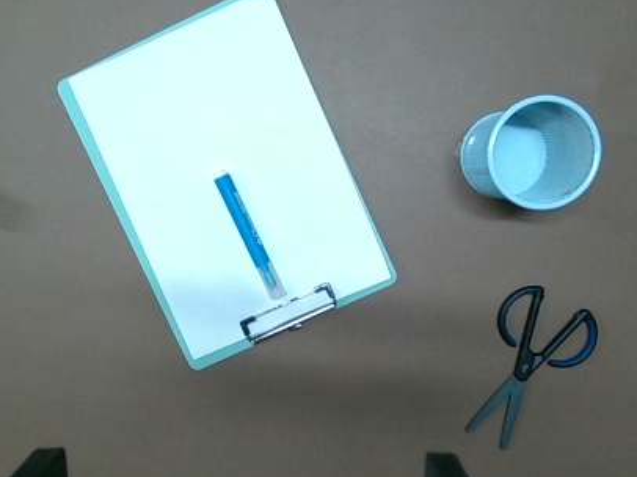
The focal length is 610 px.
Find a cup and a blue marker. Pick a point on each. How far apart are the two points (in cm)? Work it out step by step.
Cup: pixel (531, 154), depth: about 56.3 cm
Blue marker: pixel (223, 182), depth: about 56.9 cm
Difference in the image plane: about 28.7 cm
Depth difference = 56.9 - 56.3 = 0.6 cm
Distance = sqrt(difference in the image plane^2 + depth difference^2) = sqrt(28.7^2 + 0.6^2) = 28.7 cm
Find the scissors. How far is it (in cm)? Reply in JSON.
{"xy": [527, 361], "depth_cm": 58.4}
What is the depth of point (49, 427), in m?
0.612
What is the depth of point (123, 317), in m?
0.598
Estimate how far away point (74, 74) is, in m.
0.578
